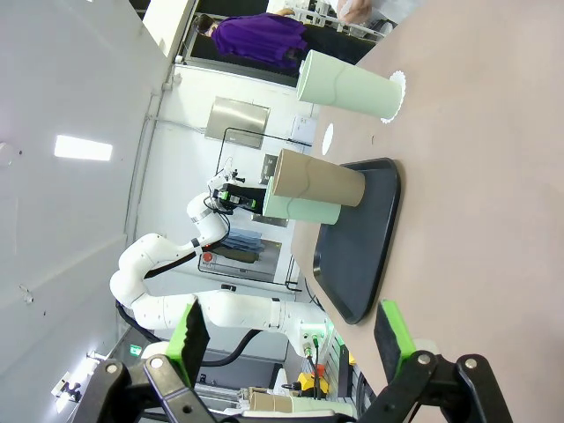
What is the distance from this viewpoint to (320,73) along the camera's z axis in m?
0.438

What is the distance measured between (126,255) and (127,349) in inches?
149.37

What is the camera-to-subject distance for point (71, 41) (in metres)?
1.702

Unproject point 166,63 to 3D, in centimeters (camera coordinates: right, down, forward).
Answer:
(-165.3, -214.8, 378.9)

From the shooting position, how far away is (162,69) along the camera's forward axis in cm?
373.0

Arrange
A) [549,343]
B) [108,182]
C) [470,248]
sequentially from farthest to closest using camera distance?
[108,182] > [470,248] > [549,343]

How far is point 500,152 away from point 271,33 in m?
2.199

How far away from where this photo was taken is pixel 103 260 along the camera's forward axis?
329.1cm

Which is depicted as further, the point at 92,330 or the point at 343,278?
the point at 92,330

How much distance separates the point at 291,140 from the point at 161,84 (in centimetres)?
198.0

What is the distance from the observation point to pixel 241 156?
167.63 inches

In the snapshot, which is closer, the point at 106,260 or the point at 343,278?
the point at 343,278

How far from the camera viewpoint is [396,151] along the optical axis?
46.3 cm

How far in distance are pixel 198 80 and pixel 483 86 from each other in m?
4.507

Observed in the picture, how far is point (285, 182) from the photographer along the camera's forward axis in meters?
0.532

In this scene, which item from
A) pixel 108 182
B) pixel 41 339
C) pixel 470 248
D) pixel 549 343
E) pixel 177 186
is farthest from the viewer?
pixel 177 186

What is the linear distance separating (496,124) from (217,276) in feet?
14.059

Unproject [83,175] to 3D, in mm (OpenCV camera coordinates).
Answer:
(-1864, -409, 2497)

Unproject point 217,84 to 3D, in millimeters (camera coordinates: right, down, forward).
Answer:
(-987, -1921, 4160)

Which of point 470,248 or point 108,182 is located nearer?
point 470,248

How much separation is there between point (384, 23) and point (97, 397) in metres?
3.530

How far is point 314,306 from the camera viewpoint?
3.337ft

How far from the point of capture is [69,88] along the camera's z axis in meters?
1.901
